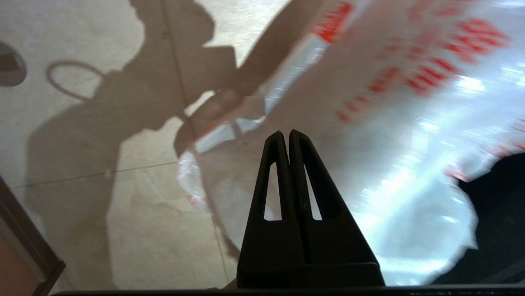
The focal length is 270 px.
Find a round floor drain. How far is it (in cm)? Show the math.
Position in the image: (17, 77)
Edges: (13, 49), (13, 86)
Apparent size = 86 - 49 = 37 px
Physical size ~ 4.7 cm
Distance = focal length * physical size / apparent size = 270 * 4.7 / 37 = 34.3 cm
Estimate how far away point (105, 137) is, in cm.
41.1
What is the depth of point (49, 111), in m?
0.381
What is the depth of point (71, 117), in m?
0.390
